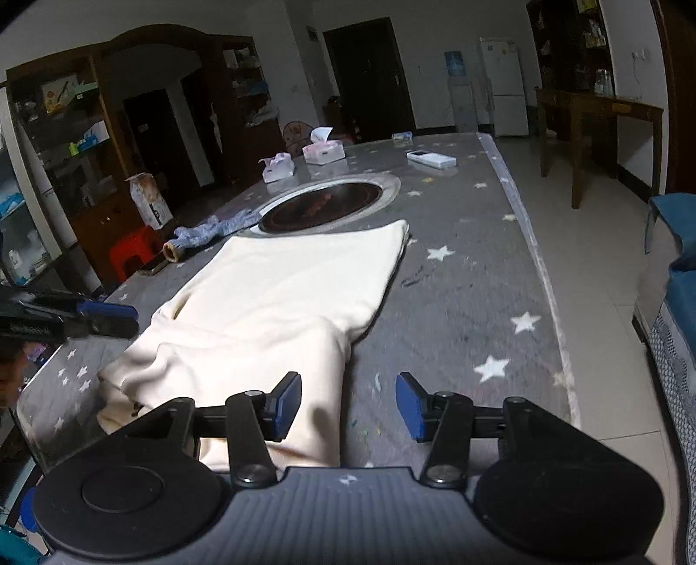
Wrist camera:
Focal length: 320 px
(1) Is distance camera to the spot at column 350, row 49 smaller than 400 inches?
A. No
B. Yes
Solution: B
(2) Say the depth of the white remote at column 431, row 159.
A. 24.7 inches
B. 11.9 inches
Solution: A
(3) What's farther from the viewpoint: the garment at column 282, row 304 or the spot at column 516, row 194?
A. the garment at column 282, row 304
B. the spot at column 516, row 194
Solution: B
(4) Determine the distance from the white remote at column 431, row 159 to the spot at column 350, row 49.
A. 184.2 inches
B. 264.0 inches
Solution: A
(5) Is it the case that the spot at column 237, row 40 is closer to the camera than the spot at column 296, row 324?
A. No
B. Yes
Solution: A
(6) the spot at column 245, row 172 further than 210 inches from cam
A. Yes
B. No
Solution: B
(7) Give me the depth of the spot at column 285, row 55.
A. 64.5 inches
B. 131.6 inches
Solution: B
